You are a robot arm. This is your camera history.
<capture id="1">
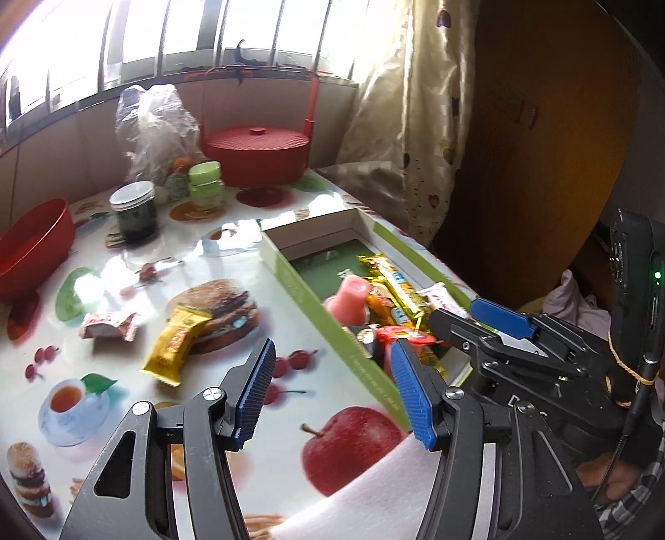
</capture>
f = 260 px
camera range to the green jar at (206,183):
32.7cm.
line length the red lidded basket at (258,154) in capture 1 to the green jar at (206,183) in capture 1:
10.8cm.
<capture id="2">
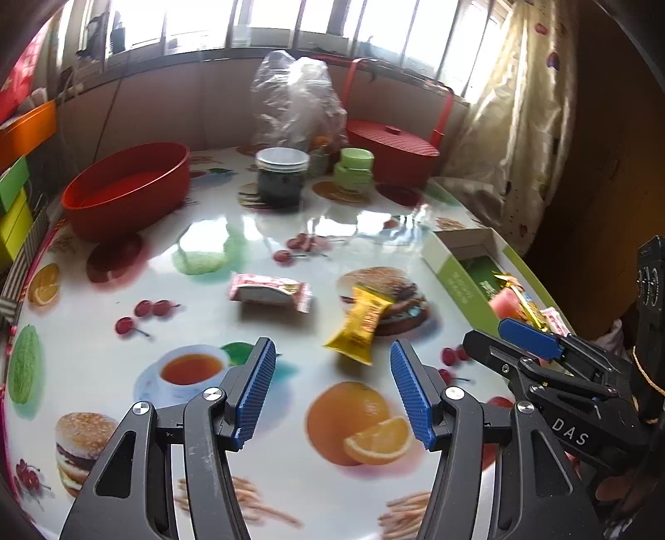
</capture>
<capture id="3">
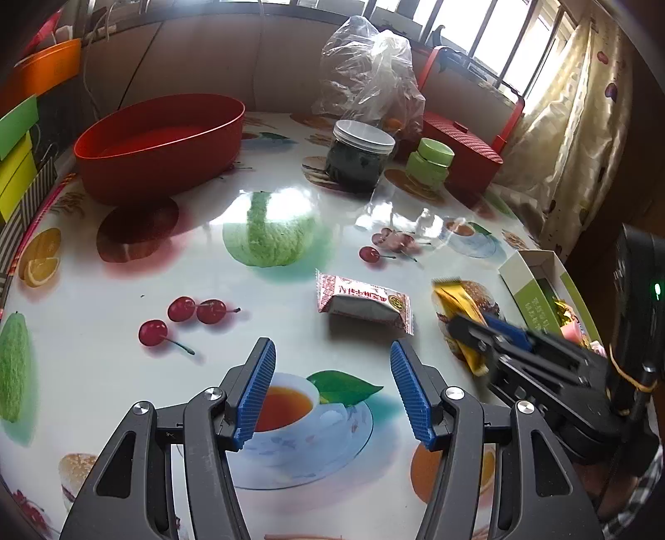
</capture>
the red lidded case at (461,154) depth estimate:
33.8cm.
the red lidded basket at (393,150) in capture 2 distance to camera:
39.5cm.
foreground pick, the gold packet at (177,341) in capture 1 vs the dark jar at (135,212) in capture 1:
The gold packet.
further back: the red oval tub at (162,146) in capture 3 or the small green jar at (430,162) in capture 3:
The small green jar.
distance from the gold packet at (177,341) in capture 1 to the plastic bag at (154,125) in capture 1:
34.8cm.
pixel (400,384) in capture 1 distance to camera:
9.9cm.
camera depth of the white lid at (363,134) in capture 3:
24.1cm.
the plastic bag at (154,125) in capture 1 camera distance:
27.8cm.
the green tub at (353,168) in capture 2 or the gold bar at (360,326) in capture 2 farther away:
The green tub.
